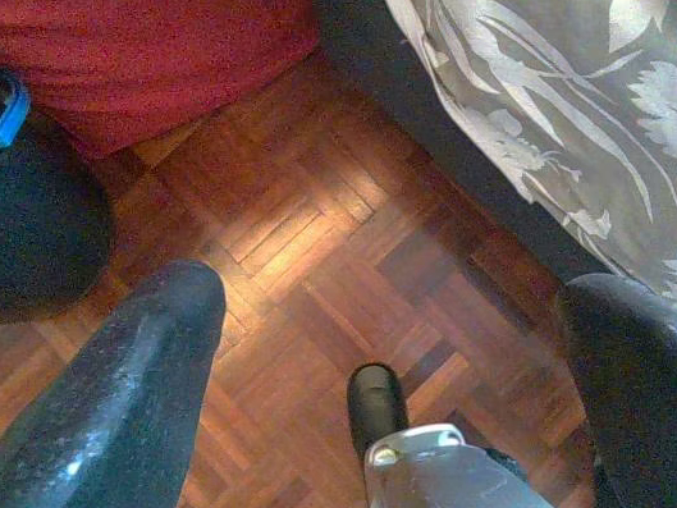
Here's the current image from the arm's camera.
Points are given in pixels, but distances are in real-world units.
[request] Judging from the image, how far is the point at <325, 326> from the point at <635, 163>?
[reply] 411 mm
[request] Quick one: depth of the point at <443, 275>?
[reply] 654 mm
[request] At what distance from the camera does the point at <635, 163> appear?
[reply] 339 mm
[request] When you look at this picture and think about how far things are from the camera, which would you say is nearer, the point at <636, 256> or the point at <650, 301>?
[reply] the point at <650, 301>
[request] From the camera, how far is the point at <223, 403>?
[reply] 647 mm
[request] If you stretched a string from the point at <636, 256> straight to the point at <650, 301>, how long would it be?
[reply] 375 mm
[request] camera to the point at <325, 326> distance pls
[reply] 653 mm
